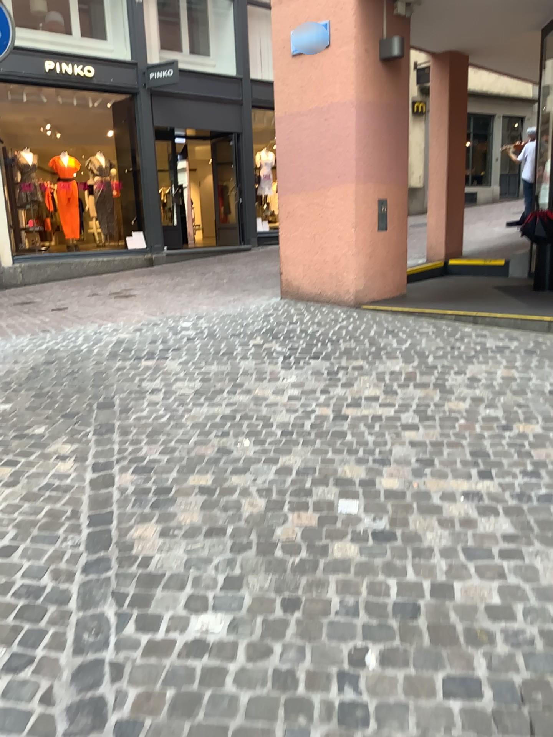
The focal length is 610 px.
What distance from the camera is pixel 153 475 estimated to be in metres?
2.94

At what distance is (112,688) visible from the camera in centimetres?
178

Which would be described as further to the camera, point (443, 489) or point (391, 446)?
point (391, 446)

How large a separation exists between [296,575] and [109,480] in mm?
1142

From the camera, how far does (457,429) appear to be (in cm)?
322

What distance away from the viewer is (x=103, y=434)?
339cm

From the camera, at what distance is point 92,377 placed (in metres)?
4.30

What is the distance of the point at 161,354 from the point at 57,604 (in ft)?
9.06

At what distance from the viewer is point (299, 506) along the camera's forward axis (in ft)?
8.55

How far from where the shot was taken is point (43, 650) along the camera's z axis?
192cm

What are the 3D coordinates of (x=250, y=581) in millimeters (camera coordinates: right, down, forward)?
(-88, 792, 2180)

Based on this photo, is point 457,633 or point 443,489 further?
point 443,489

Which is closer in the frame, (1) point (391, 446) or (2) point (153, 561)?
(2) point (153, 561)

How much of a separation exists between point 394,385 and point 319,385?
47 centimetres

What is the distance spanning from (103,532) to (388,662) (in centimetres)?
128

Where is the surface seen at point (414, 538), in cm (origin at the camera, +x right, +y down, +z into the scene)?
(54, 69, 235)

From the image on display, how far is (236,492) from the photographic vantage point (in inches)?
108

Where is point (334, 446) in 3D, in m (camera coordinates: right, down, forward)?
(0.30, 0.44, 3.12)

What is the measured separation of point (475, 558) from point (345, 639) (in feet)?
2.03

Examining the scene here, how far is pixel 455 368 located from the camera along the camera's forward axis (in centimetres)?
408

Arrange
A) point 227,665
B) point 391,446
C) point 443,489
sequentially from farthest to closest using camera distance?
point 391,446 → point 443,489 → point 227,665

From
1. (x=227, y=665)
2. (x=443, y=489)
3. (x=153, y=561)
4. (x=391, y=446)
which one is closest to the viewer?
(x=227, y=665)

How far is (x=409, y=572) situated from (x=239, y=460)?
3.66 ft
